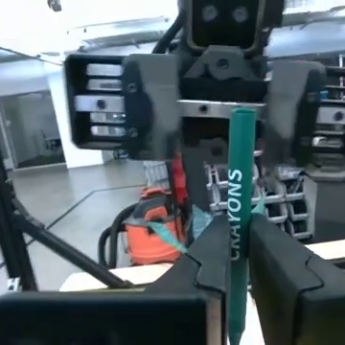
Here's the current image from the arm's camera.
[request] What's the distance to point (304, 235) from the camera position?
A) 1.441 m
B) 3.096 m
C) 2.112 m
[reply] C)
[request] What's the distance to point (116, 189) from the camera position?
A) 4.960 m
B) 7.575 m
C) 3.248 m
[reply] A)
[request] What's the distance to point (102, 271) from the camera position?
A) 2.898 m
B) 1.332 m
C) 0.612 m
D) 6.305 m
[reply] C)
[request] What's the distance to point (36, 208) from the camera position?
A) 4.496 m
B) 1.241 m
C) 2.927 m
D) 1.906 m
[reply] A)
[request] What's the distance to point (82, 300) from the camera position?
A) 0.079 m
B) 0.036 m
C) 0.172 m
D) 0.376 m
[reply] B)
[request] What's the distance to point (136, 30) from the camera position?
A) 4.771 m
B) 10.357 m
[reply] A)
